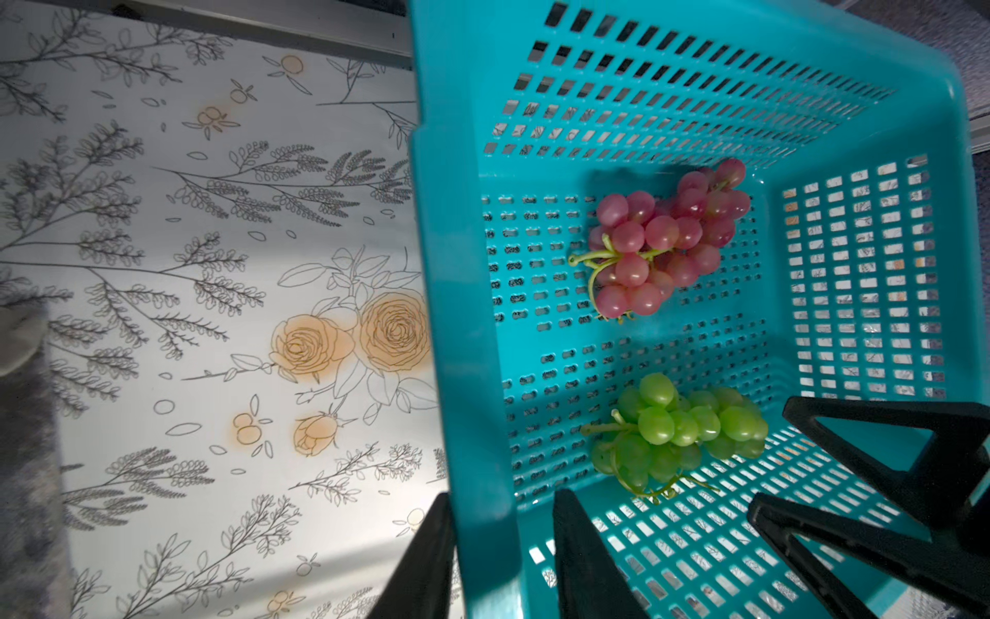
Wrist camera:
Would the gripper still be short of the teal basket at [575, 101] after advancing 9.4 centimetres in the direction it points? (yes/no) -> yes
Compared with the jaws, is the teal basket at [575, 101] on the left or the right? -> right
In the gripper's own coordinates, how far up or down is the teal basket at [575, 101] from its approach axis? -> 9.5 centimetres up
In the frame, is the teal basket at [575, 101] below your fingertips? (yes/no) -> no
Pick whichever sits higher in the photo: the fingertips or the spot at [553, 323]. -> the spot at [553, 323]
